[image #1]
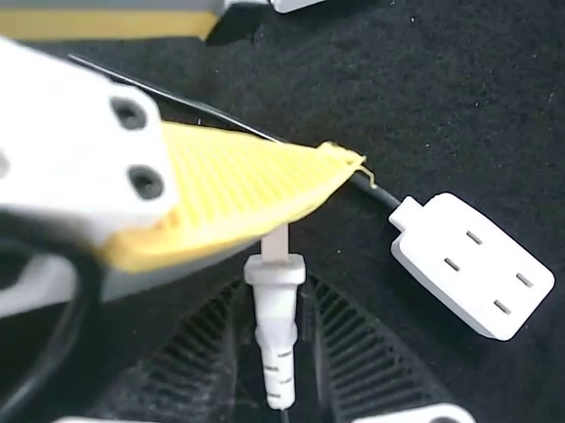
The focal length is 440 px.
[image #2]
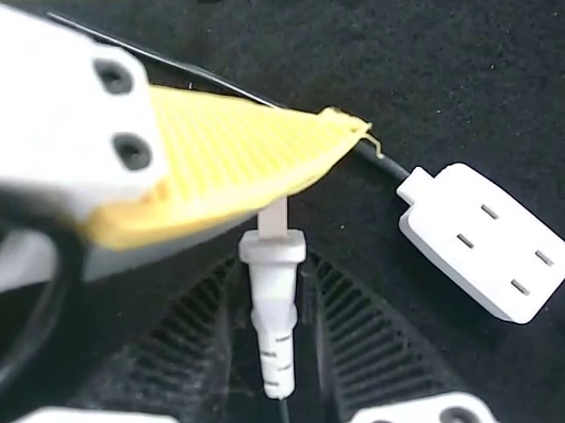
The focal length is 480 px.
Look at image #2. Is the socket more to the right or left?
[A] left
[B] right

[B] right

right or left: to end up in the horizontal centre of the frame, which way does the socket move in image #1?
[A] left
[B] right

[A] left

